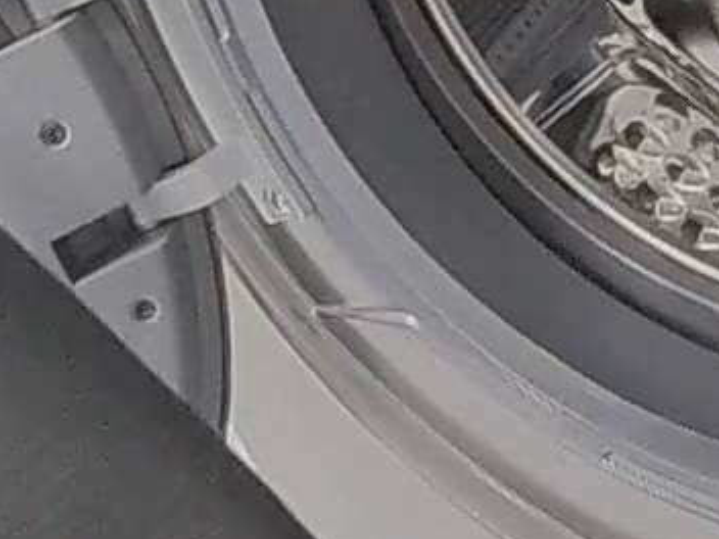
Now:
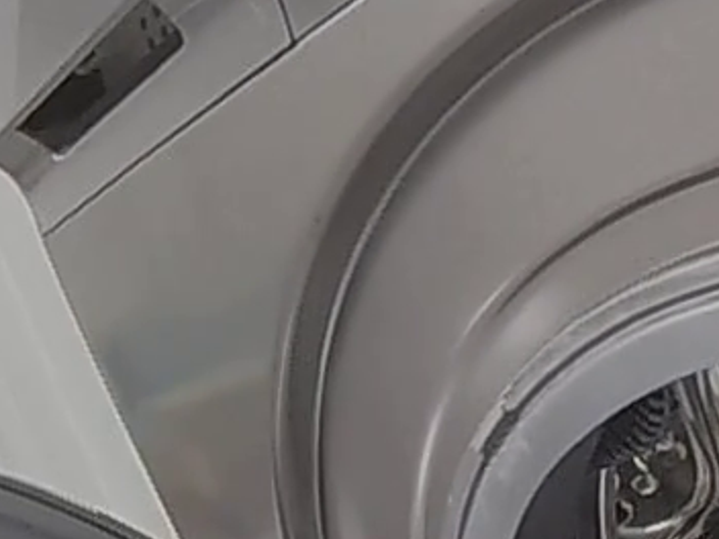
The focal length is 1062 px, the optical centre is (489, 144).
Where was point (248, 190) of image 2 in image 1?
out of view
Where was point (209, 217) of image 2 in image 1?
out of view
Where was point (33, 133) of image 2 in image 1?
out of view
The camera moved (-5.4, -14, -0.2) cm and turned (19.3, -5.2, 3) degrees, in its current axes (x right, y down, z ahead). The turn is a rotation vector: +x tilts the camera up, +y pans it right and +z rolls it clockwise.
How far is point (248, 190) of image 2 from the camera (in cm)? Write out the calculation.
Same point in image 1: out of view, so can't triangulate
Estimated depth ≈ 30.8 cm
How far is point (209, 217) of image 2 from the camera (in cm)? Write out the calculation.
Same point in image 1: out of view, so can't triangulate
Estimated depth ≈ 32.6 cm
